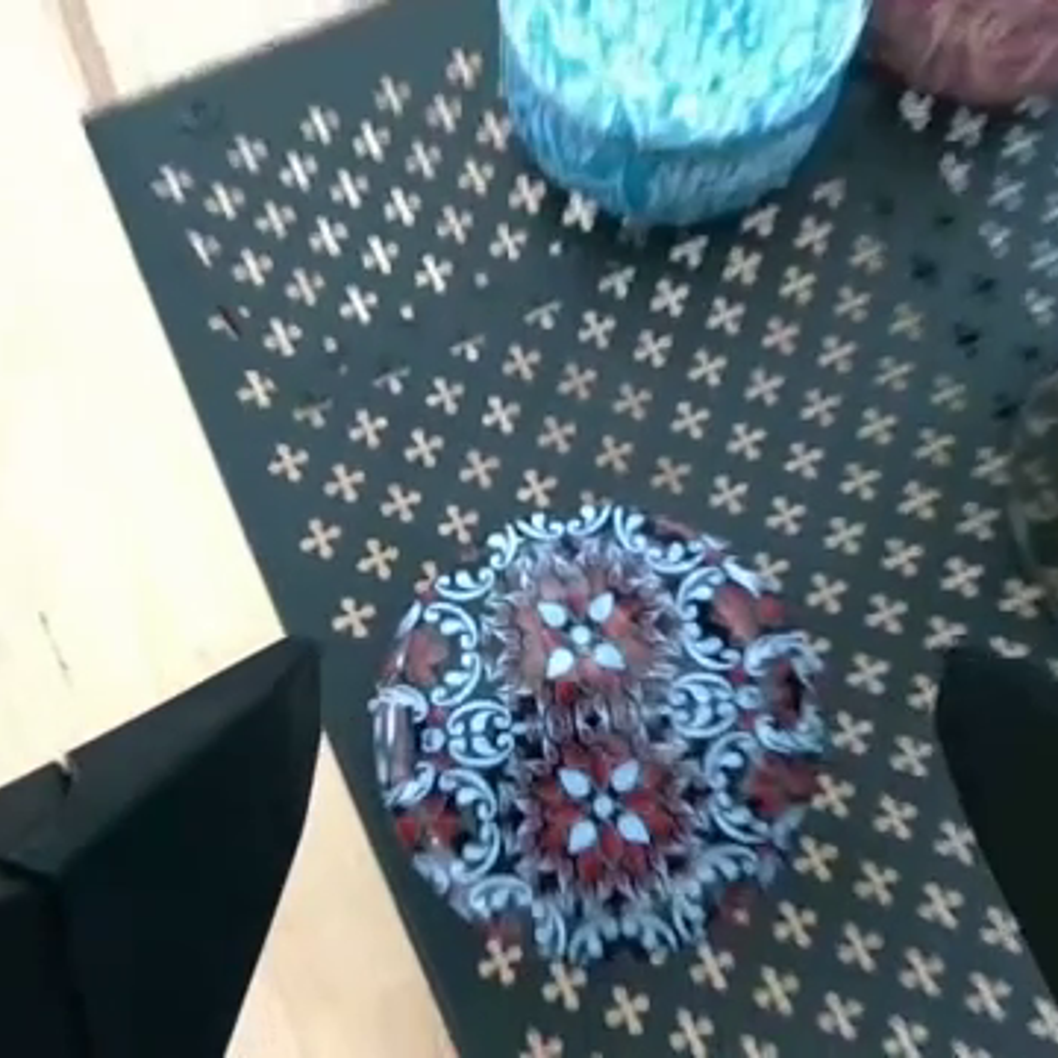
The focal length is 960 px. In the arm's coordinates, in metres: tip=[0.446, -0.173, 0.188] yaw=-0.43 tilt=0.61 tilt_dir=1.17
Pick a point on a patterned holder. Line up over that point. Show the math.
Patterned holder: pixel (668, 98)
Going straight down, the gripper lands at: (622, 714)
Error right in the picture ~ 0.007 m
Error up in the picture ~ 0.096 m
Picture right, in the arm's axes = (cos(yaw), sin(yaw)) = (cos(-0.43), sin(-0.43)) = (0.909, -0.417)
Picture up, in the arm's axes = (-sin(yaw), cos(yaw)) = (0.417, 0.909)
Move = error right * picture right + error up * picture up = 0.007 * (0.909, -0.417) + 0.096 * (0.417, 0.909) = (0.046, 0.084) m
New position = tip + move = (0.446, -0.173) + (0.046, 0.084) = (0.492, -0.089) m
Distance to move = sqrt(0.046**2 + 0.084**2) = 0.096 m
Lined up before moving (within 0.02 m)? 0.096 >= 0.02, so no
